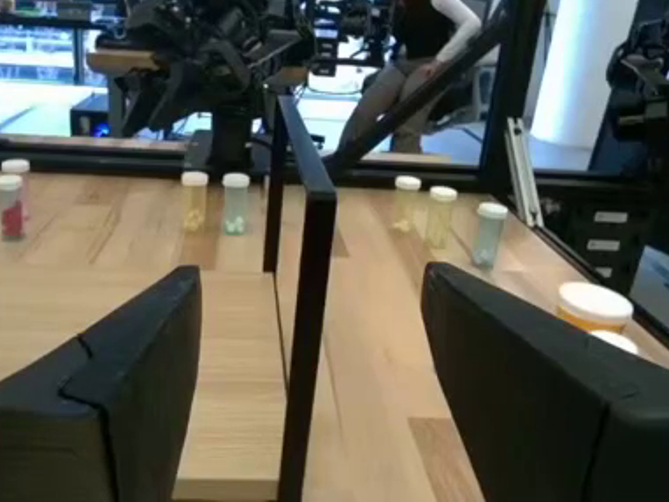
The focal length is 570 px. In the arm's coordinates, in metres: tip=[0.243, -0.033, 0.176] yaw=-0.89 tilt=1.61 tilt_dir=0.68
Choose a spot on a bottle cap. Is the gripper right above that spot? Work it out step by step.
Bottle cap: pixel (597, 301)
Where the gripper would land: below the image
Gap right in the image ≈ 0.224 m
Gap up in the image ≈ 0.239 m
Image right, in the arm's axes = (cos(yaw), sin(yaw)) = (cos(-0.89), sin(-0.89)) = (0.629, -0.777)
Image up, in the arm's axes = (-sin(yaw), cos(yaw)) = (0.777, 0.629)
Move = gap right × image right + gap up × image up = 0.224 × (0.629, -0.777) + 0.239 × (0.777, 0.629) = (0.327, -0.024) m
Goal = tip + move = (0.243, -0.033) + (0.327, -0.024) = (0.570, -0.057) m
Distance to move = √(0.327² + (-0.024)²) = 0.328 m
Lined up (within 0.02 m)? 0.328 ≥ 0.02, so no
